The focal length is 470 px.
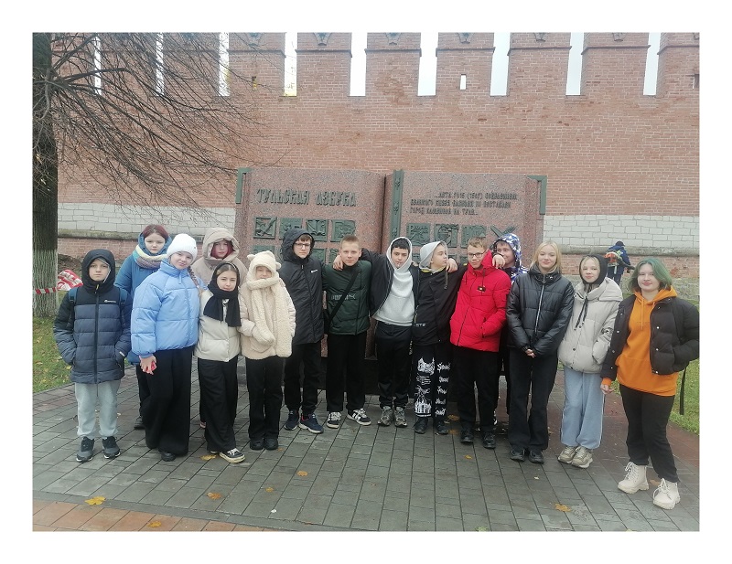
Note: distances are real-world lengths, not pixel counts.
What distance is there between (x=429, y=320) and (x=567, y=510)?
1.74 meters

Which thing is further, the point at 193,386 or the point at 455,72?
the point at 455,72

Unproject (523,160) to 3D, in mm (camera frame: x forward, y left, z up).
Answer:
(11906, -3991, 3077)

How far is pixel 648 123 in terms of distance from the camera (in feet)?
37.7

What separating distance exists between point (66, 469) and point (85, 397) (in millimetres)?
521

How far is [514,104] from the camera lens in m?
11.8

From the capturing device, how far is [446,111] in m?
12.0

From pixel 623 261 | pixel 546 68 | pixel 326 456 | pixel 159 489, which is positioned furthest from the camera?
pixel 546 68

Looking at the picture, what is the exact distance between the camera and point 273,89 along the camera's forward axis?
1205 centimetres

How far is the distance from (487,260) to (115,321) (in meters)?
2.97

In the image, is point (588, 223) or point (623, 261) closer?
point (623, 261)

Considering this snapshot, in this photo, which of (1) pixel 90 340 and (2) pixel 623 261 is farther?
(2) pixel 623 261

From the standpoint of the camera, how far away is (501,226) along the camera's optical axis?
545 centimetres

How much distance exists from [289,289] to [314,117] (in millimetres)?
9335

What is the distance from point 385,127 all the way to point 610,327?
9.76m

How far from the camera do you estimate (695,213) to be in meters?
11.7

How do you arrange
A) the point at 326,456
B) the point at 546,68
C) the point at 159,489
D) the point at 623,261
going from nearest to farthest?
the point at 159,489
the point at 326,456
the point at 623,261
the point at 546,68

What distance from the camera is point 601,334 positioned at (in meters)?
3.55

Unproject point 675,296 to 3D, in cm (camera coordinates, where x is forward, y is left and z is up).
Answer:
(319, -210, -10)

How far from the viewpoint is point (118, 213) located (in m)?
13.4

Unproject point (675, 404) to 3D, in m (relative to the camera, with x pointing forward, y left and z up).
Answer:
(5.71, -3.75, -1.49)

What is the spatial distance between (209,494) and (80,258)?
12932 millimetres

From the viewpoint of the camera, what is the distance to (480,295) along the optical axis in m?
3.95
